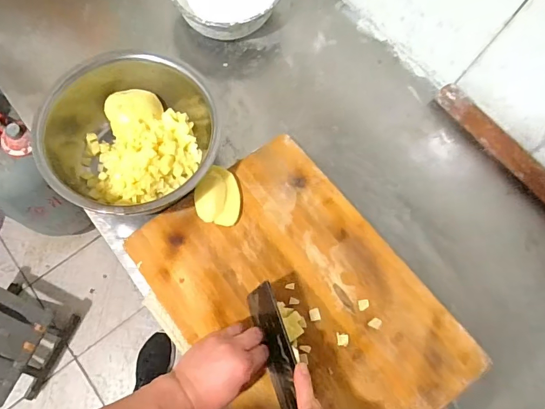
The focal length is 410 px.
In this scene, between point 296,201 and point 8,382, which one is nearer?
point 296,201

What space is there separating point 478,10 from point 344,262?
0.389 metres

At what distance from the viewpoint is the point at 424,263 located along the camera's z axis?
623 millimetres

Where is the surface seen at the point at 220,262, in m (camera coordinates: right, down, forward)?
(-0.078, 0.085, 0.582)

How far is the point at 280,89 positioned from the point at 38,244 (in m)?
1.087

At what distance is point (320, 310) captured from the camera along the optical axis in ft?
1.879

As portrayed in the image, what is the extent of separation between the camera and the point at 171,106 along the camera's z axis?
0.677 m

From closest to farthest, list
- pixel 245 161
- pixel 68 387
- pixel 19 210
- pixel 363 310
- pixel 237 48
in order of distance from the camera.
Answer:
pixel 363 310 → pixel 245 161 → pixel 237 48 → pixel 19 210 → pixel 68 387

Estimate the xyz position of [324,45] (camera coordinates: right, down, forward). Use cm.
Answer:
(8.6, -27.8, 74.7)

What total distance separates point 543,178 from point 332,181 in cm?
29.5

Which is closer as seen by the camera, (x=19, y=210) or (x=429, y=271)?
(x=429, y=271)

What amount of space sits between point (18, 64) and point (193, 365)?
61.4 centimetres

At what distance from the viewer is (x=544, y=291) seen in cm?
63.4

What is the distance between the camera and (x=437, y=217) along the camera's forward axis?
2.174 ft

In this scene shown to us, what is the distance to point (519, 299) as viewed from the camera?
62.8 centimetres

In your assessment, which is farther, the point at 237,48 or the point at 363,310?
the point at 237,48

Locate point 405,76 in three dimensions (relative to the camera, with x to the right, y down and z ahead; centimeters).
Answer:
(22.0, -21.6, 73.8)

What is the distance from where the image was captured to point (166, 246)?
1.897 ft

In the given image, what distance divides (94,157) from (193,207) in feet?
0.631

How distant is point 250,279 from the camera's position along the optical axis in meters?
0.580

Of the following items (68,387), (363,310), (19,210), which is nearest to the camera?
(363,310)

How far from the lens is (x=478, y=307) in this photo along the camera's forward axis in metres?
0.617

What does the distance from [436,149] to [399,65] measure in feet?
0.534
